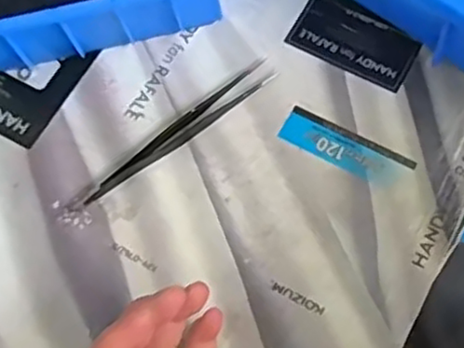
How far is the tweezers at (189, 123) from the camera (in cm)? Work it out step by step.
Edges: (86, 205), (269, 69)
Actual span across the view ≈ 12.5 cm
Span in pixels = √((269 − 86)² + (205 − 69)²) = 228 px
Focal length ≈ 680 px
Distance = focal length × actual span / span in pixels = 680 × 12.5 / 228 = 37.3 cm
